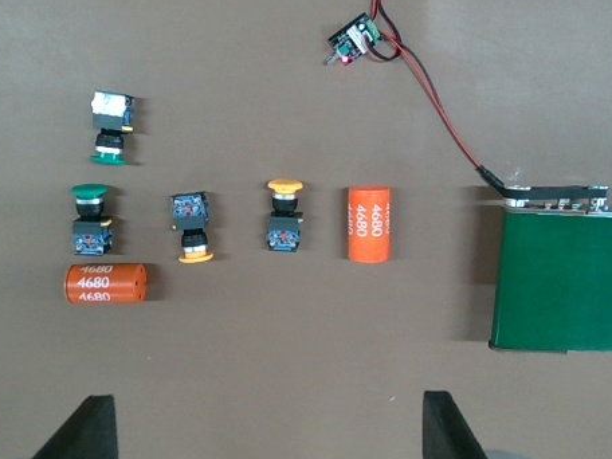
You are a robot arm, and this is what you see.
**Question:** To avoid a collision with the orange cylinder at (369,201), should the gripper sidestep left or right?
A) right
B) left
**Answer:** B

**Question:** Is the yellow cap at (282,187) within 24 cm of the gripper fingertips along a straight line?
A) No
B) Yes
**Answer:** A

